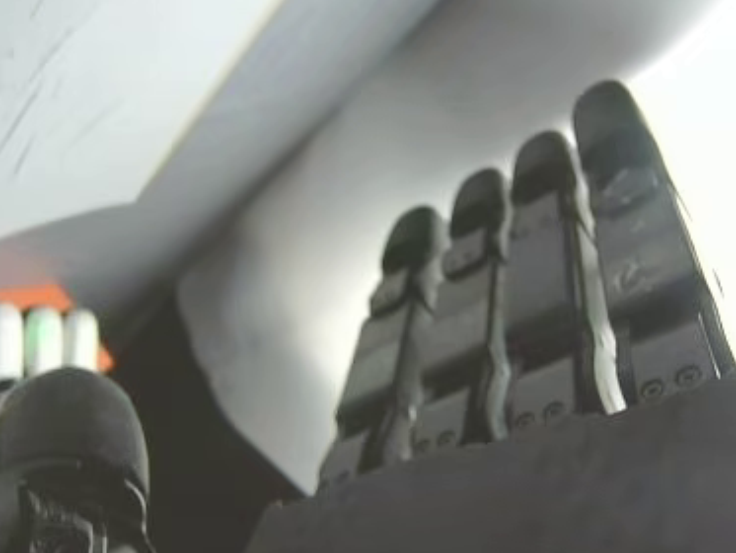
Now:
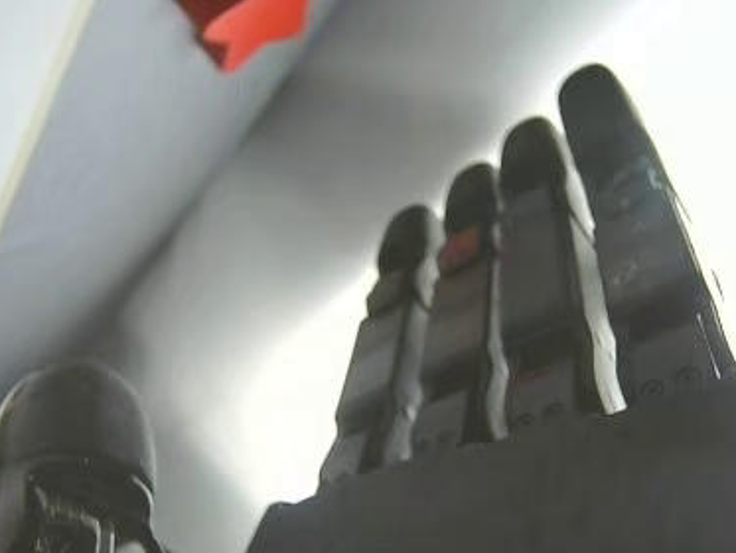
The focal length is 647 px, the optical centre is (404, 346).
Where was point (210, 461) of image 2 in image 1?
[314, 362]
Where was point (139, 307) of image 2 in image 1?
[263, 209]
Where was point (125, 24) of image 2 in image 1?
out of view
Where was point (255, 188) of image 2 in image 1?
[400, 95]
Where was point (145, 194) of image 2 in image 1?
[312, 85]
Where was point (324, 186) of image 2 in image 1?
[470, 96]
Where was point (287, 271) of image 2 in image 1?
[418, 179]
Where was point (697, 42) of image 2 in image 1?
out of view
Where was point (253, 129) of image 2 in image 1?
[408, 35]
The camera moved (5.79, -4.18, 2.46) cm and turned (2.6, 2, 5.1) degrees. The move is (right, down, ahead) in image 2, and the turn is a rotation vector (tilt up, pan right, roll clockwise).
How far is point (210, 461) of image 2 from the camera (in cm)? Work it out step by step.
Same point in image 1: (314, 362)
Lens distortion: small
Corrected for the turn = (314, 362) rotated by (-2.6, -2, -5.1) degrees = (294, 401)
Parallax in x = 294 - 210 = 84 px
Pixels from centre = 294 - 404 = -110 px
Depth = (focal length × move right - pixels from centre × move ahead) / parallax = (647 × 5.79 - (-110) × 2.46) / 84 = (3746.13 - (-270.6)) / 84 = 4016.73 / 84 = 47.8 cm
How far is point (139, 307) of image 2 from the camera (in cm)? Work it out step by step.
Same point in image 1: (263, 209)
Lens distortion: small
Corrected for the turn = (263, 209) rotated by (-2.6, -2, -5.1) degrees = (230, 252)
Parallax in x = 230 - 139 = 91 px
Pixels from centre = 230 - 404 = -174 px
Depth = (focal length × move right - pixels from centre × move ahead) / parallax = (647 × 5.79 - (-174) × 2.46) / 91 = (3746.13 - (-428.04)) / 91 = 4174.17 / 91 = 45.9 cm
